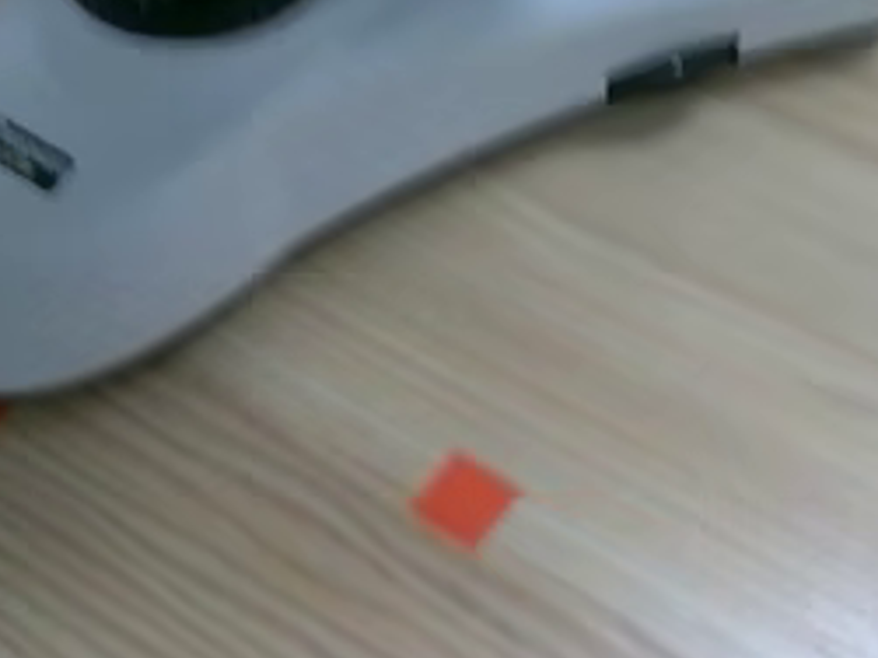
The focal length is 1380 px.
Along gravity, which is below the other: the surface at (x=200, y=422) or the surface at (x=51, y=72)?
surface at (x=200, y=422)
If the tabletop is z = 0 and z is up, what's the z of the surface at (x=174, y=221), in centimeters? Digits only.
5.0
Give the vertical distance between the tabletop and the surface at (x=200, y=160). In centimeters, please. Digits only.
6.0
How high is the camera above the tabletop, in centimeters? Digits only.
29.5
